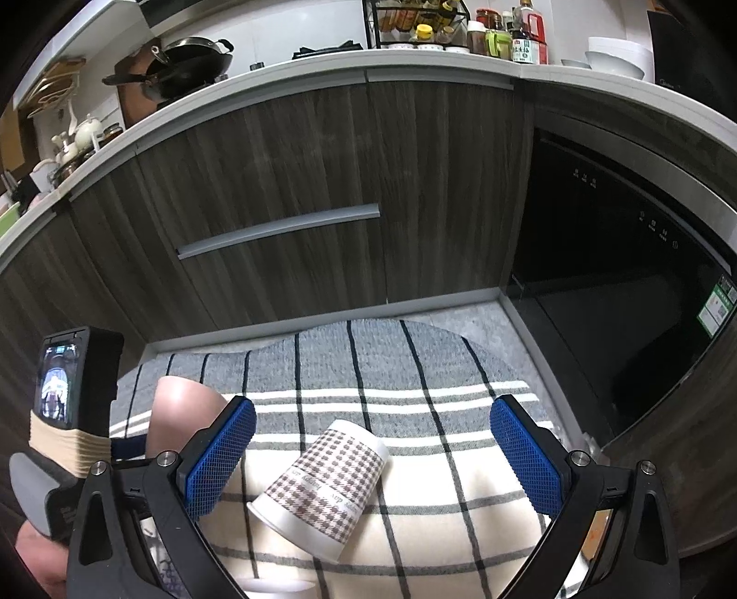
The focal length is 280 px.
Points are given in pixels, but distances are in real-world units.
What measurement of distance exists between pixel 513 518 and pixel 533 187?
0.72 m

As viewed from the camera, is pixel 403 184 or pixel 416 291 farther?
pixel 416 291

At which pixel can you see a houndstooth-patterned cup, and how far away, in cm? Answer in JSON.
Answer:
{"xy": [323, 484], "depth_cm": 15.0}

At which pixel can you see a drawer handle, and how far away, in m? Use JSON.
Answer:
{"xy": [277, 231], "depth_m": 0.678}

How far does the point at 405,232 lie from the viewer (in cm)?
73.4

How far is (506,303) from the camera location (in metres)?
0.90

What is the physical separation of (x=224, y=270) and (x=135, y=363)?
58.6 centimetres

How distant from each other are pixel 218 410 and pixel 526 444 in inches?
9.26

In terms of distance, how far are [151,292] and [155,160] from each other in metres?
0.46

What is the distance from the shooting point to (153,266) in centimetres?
66.9

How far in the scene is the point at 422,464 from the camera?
0.21m

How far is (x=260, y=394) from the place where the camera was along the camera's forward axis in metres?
0.27

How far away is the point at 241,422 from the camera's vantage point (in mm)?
95

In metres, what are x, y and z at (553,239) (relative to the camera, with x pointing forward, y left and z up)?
(0.570, -0.443, 0.192)

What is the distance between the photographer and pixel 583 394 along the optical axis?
52.2 cm

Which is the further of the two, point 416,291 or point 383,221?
point 416,291

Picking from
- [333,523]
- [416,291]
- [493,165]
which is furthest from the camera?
[416,291]

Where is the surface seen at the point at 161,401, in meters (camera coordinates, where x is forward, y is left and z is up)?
(0.184, 0.179, -0.071)

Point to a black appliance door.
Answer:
(622, 300)

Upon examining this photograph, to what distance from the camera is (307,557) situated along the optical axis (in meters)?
0.16
